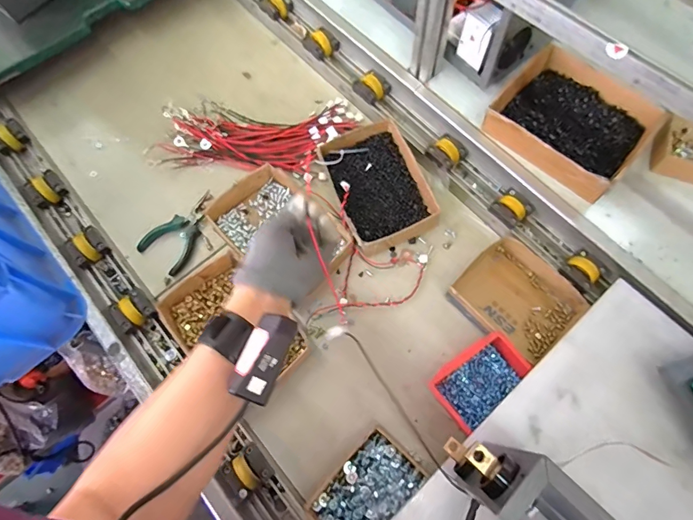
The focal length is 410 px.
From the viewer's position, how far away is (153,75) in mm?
908

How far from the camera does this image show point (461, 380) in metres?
0.616

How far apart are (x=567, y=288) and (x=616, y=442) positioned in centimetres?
22.8

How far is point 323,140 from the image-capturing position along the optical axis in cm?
76.8

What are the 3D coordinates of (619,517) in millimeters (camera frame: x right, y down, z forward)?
(331, 313, 482)

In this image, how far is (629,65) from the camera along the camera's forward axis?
0.410 metres

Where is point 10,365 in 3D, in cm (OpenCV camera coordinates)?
(-45.2, 14.3, 56.8)

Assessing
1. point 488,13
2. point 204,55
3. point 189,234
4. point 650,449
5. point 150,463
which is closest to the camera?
point 150,463

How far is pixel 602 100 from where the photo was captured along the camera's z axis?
2.234 feet

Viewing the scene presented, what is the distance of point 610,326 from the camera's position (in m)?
0.565

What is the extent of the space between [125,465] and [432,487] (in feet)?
1.189

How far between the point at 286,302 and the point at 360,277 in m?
0.309

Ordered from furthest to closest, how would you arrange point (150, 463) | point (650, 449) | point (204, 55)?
1. point (204, 55)
2. point (650, 449)
3. point (150, 463)

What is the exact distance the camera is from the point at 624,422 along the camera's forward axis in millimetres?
510

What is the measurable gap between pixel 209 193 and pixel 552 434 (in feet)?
2.172

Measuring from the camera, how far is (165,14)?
0.935 metres

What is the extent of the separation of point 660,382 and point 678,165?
0.349 m

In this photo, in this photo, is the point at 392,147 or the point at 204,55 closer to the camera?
the point at 392,147

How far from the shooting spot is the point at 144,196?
0.790m

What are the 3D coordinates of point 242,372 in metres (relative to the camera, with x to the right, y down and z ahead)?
(-0.081, 0.088, 0.325)

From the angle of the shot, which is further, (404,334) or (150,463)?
(404,334)

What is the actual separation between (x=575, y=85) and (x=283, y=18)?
0.593 metres

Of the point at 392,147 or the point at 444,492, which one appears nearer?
the point at 444,492
